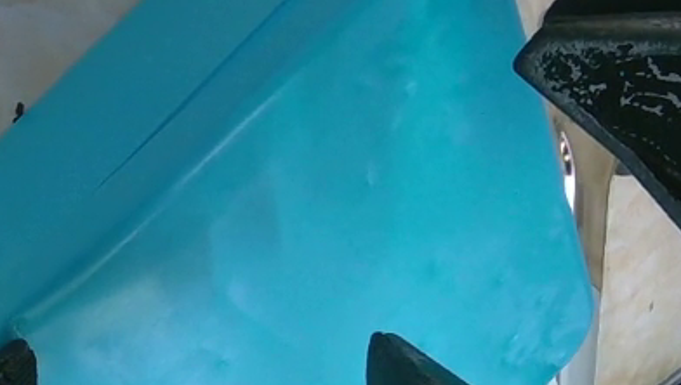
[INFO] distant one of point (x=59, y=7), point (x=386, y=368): Point (x=59, y=7)
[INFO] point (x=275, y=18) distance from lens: 0.166 metres
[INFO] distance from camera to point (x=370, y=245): 0.192 metres
